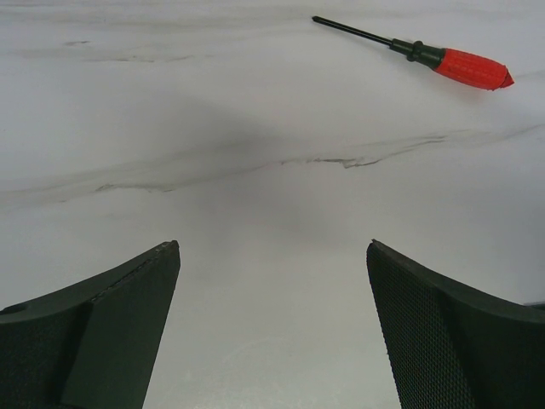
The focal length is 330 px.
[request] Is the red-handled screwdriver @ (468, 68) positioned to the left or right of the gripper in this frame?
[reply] Right
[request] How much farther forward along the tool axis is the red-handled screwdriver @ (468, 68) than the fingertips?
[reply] About 6.9in
